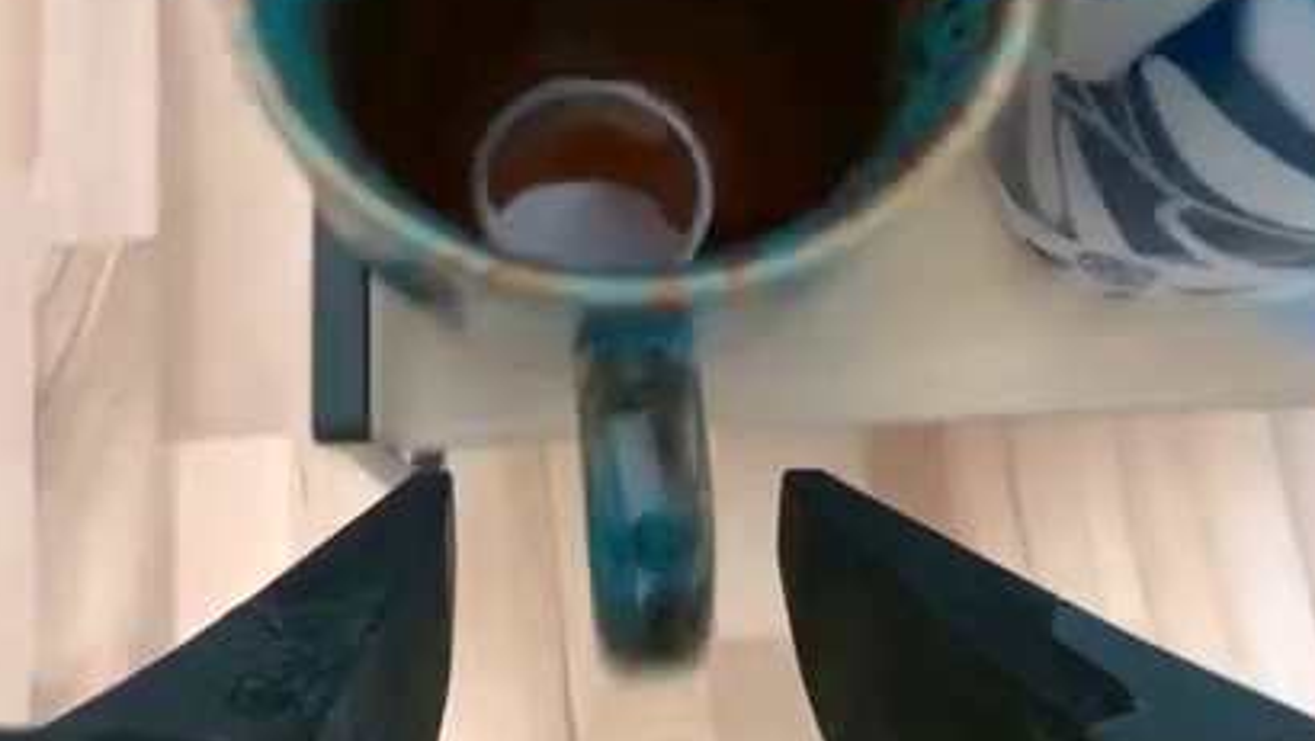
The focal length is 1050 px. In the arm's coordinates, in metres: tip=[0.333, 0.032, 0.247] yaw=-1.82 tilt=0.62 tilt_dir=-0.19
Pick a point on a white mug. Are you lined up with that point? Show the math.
White mug: pixel (1297, 120)
Where the gripper would land, going straight down: (591, 579)
Gap right in the picture ≈ 0.093 m
Gap up in the picture ≈ 0.055 m
Picture right, in the arm's axes = (cos(yaw), sin(yaw)) = (cos(-1.82), sin(-1.82)) = (-0.247, -0.969)
Picture up, in the arm's axes = (-sin(yaw), cos(yaw)) = (0.969, -0.247)
Move = gap right × picture right + gap up × picture up = 0.093 × (-0.247, -0.969) + 0.055 × (0.969, -0.247) = (0.030, -0.104) m
New position = tip + move = (0.333, 0.032) + (0.030, -0.104) = (0.363, -0.072) m
Distance to move = √(0.030² + (-0.104)²) = 0.108 m
Lined up (within 0.02 m)? 0.108 ≥ 0.02, so no
